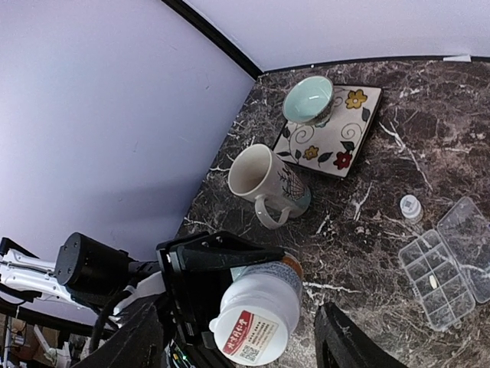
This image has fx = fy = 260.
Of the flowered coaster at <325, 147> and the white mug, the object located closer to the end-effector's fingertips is the white mug.
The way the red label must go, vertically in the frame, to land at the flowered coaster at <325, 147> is up.
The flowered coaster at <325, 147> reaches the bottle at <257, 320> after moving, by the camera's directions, 162 mm to the left, 140 mm down and 371 mm back.
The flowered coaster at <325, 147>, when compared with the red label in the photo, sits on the right.
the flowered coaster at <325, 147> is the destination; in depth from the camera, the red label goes farther
